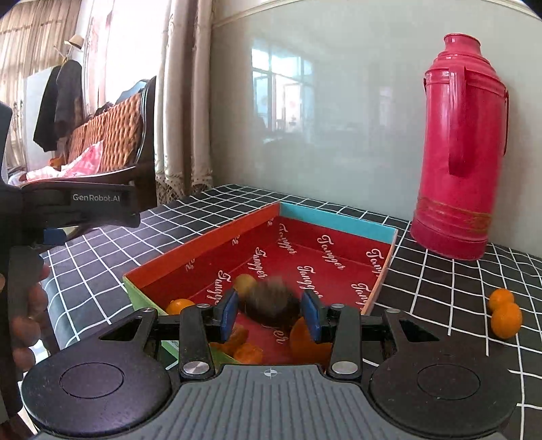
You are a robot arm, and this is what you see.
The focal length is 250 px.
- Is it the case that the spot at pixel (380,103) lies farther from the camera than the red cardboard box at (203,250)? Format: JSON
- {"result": true}
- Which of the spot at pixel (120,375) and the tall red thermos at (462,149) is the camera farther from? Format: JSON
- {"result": "tall red thermos at (462,149)"}
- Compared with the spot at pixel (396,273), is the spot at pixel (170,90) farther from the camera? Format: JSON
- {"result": true}
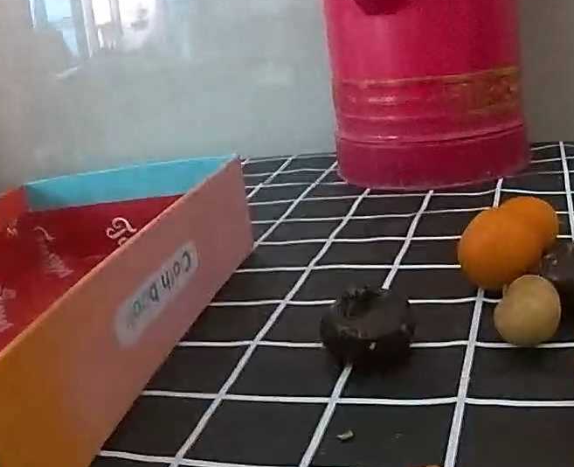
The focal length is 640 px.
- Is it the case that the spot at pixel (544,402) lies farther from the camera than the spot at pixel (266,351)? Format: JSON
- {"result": false}
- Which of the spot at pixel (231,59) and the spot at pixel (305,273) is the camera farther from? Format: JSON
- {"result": "spot at pixel (231,59)"}
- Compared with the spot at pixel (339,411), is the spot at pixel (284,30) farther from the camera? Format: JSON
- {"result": true}
